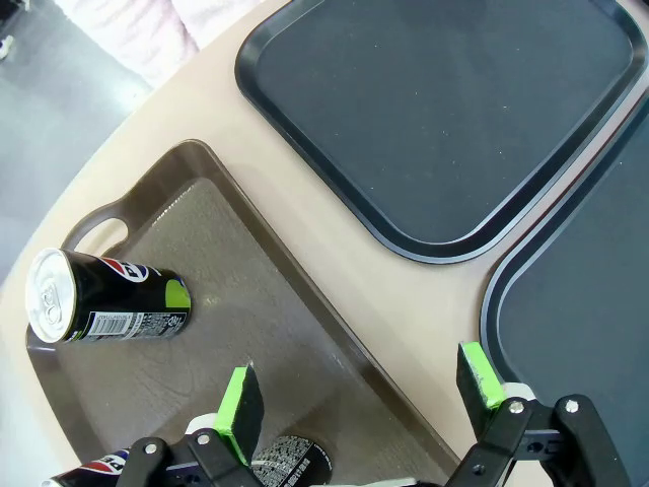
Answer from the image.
Please tell me the depth of the spot at pixel (335, 252) as seen from the camera. Answer in mm.
around 254 mm
Has the spot at pixel (511, 81) got more than 120 mm of space between it and the camera?
yes
Work out how far the spot at pixel (58, 391) is from the spot at pixel (335, 252). Answer in mm.
around 305 mm
So how far away from us is the spot at pixel (622, 146) in this picture, in mm?
around 217 mm
Camera-to-spot at pixel (109, 371) range, in mm?
around 277 mm
What's the depth of the spot at pixel (39, 447) in this frame, in mm?
around 294 mm
